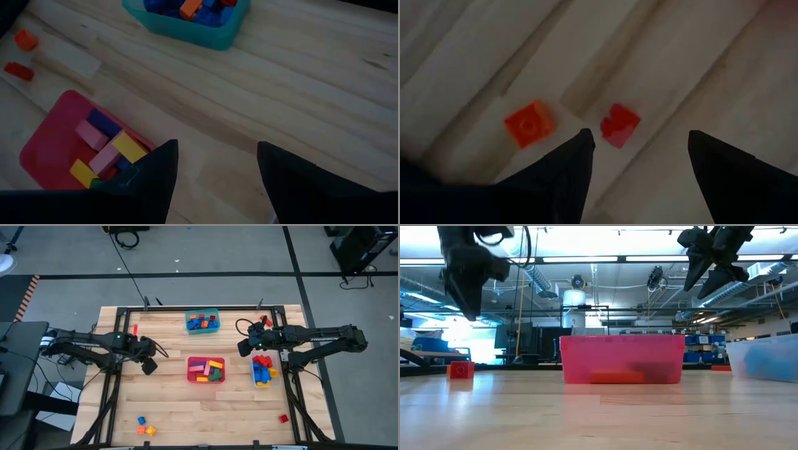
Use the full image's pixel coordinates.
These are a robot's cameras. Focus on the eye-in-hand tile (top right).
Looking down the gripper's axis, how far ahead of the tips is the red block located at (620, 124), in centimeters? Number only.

7.5

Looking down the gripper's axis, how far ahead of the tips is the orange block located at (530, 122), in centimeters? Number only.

7.7

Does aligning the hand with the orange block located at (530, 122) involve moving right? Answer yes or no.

no

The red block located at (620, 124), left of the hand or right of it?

left

